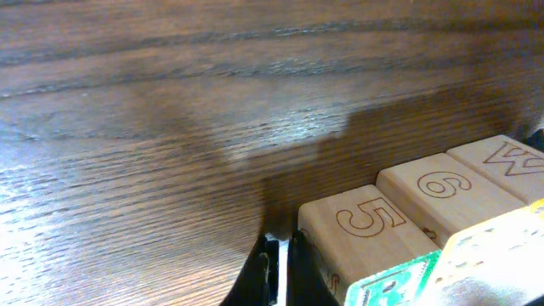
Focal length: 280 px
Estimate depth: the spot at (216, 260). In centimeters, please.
9.0 centimeters
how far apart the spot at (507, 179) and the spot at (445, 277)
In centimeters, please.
3.8 centimeters
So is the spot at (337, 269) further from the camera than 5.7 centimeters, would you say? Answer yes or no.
yes
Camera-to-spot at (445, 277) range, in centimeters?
8.7 centimeters
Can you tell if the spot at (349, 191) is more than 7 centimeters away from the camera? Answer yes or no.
yes
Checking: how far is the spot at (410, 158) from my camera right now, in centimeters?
9.8 centimeters
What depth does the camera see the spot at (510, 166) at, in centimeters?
9.4 centimeters
